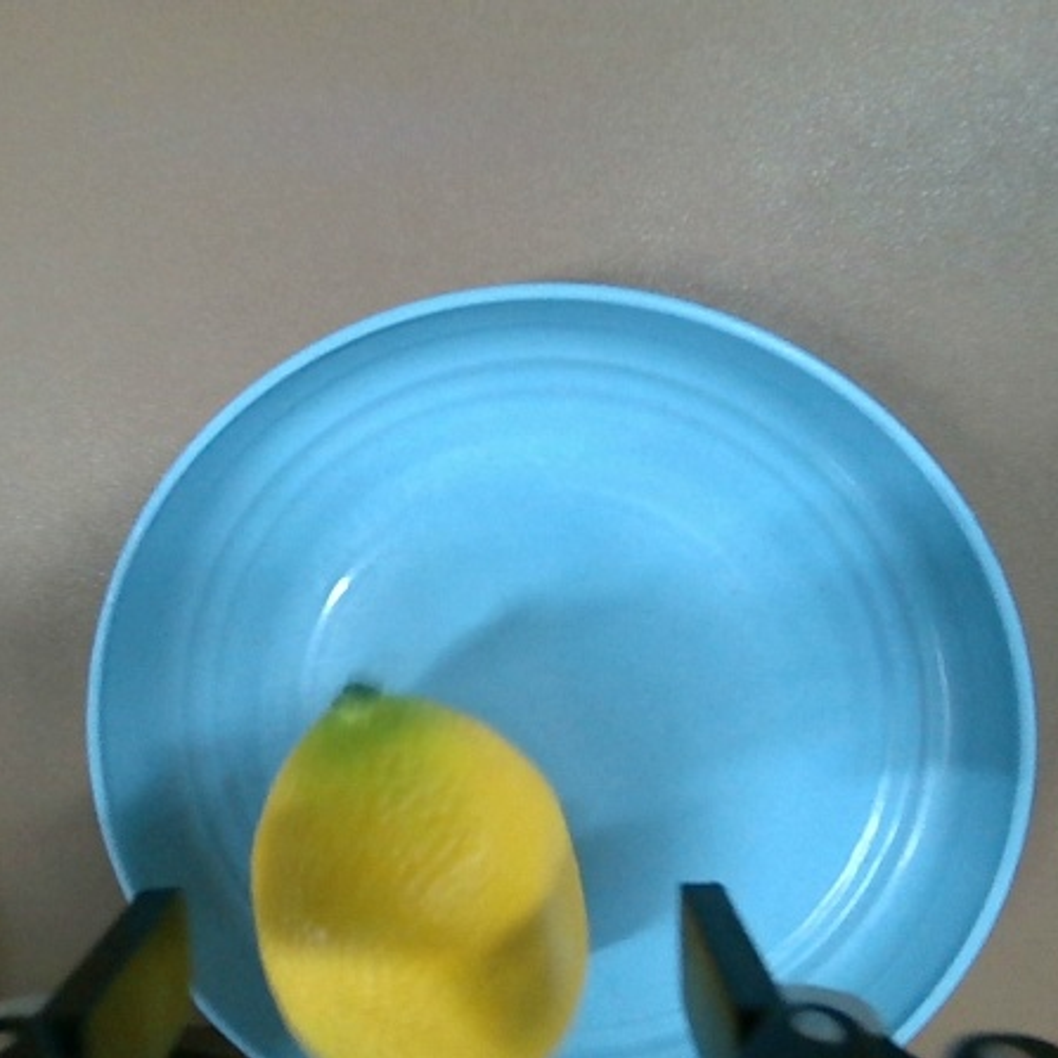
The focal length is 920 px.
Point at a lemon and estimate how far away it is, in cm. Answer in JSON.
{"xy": [420, 900], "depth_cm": 16.3}
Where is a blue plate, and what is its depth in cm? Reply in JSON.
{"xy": [597, 519], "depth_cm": 20.2}
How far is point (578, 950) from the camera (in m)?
0.184
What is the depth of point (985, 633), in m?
0.184
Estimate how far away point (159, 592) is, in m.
0.203
